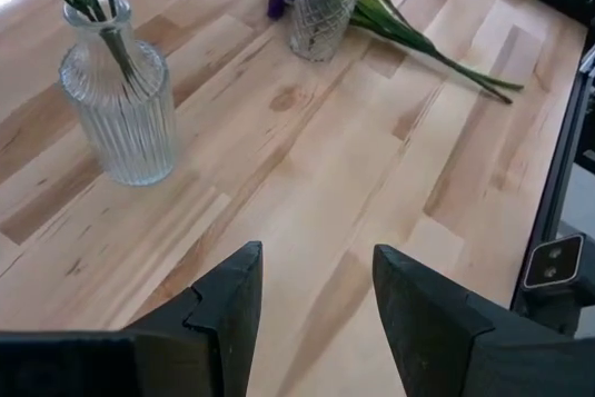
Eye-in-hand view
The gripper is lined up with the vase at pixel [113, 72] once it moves 0.103 metres left and 0.054 metres up.
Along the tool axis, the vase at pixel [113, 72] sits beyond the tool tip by 0.102 metres.
